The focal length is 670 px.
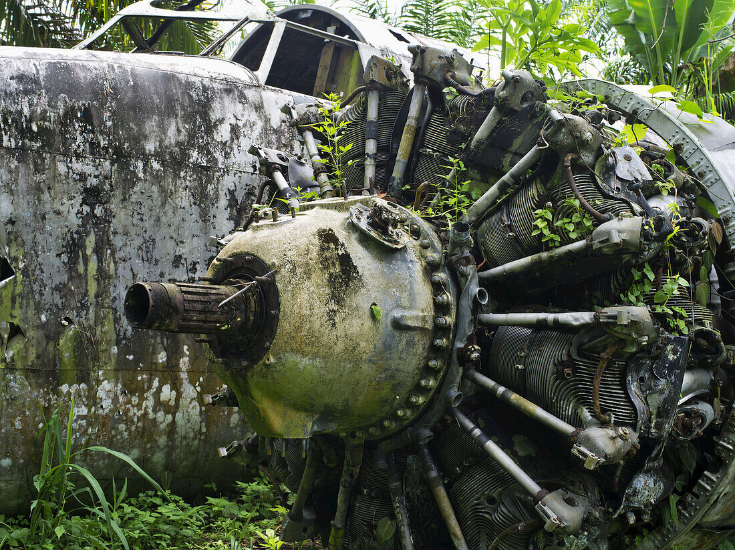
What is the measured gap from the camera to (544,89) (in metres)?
4.09

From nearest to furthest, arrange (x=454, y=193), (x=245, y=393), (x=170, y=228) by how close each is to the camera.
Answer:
(x=245, y=393)
(x=454, y=193)
(x=170, y=228)

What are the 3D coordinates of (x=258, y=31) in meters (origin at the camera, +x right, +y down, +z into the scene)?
(-1.36, -3.03, 8.27)

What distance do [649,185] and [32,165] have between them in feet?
13.0

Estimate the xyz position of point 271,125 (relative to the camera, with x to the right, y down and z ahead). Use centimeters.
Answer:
(-78, -122, 543)

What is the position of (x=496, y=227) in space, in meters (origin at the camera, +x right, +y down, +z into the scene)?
(0.76, -0.28, 3.96)

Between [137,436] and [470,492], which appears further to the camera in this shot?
[137,436]

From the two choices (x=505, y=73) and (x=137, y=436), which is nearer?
(x=505, y=73)

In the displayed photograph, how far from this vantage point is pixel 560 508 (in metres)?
3.27

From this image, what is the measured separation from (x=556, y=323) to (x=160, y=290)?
1932 millimetres

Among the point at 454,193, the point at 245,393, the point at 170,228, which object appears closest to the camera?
the point at 245,393

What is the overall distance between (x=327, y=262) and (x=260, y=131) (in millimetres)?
2413

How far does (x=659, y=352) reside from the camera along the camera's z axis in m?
3.43

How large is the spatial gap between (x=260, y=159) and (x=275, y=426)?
2.17 meters

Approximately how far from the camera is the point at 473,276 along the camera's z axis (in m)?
3.72

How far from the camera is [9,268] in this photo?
14.4 ft

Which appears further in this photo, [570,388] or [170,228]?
[170,228]

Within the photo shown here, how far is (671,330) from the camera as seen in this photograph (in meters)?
3.66

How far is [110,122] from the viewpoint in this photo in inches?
187

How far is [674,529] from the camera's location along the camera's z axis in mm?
3885

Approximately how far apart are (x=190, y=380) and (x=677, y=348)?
3.29 m

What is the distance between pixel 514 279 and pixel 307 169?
6.03 ft

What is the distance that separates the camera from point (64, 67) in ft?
15.4
